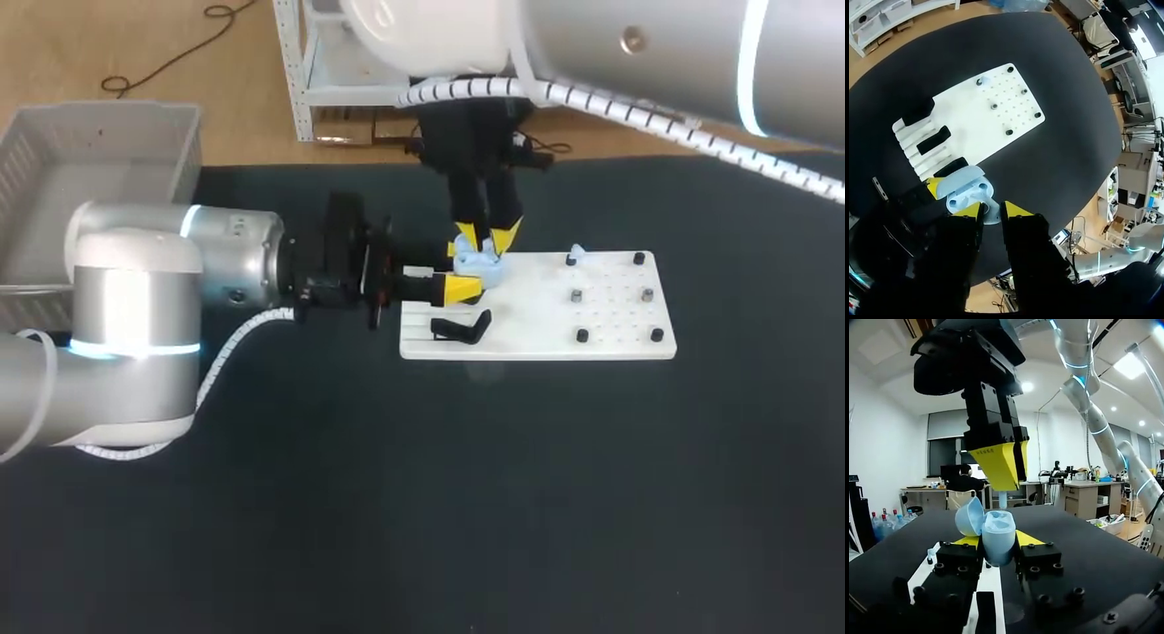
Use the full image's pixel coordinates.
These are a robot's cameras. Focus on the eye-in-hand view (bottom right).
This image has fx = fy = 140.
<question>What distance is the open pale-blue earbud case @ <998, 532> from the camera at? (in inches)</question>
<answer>3.6 in.</answer>
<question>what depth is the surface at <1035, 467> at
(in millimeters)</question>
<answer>2976 mm.</answer>
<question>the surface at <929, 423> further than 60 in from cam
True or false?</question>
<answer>True.</answer>
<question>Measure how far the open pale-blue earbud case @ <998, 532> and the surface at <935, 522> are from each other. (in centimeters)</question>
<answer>48.6 cm.</answer>
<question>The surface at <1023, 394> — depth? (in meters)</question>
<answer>2.363 m.</answer>
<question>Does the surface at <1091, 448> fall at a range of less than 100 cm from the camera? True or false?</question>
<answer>False.</answer>
